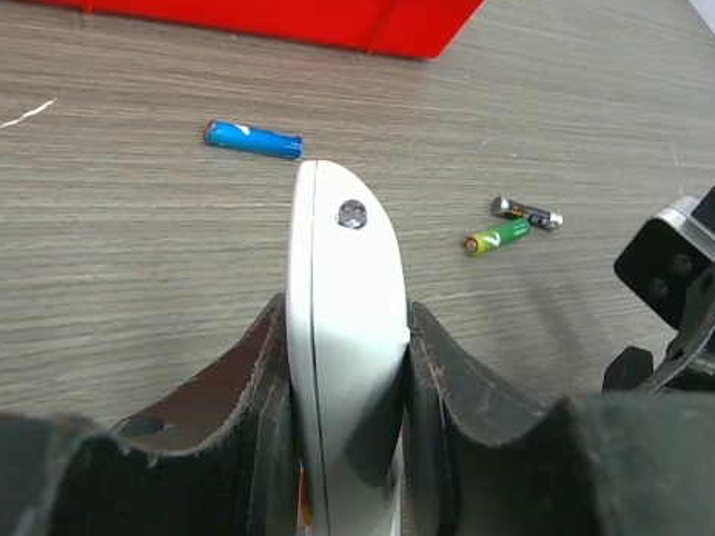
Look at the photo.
Measure how much further back the blue battery at 253,139 is relative to pixel 472,391. Answer in centimeters. Return JSON. -> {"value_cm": 17.4}
How much farther from the viewer is pixel 375,128 than pixel 196,416? Answer in centimeters. Return JSON. -> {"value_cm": 23.4}
How far does the camera sit from the remote at 342,233? Answer in centimeters. Return JSON. -> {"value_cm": 10.1}
Depth reading at pixel 561,96? Answer in centimeters. Return JSON. -> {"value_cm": 42.2}
Please verify whether the lens is less than 11 centimetres from pixel 194,122. Return JSON. -> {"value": false}
Is distance camera to pixel 321,99 smaller than 40 centimetres? Return JSON. -> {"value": true}
What's the 3D distance pixel 321,99 to the remote at 342,233? Answer in centimeters. Return JSON. -> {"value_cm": 22.3}
Kindly provide the distance between the blue battery at 253,139 and pixel 472,391. Answer in centimeters. Return JSON. -> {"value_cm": 19.9}
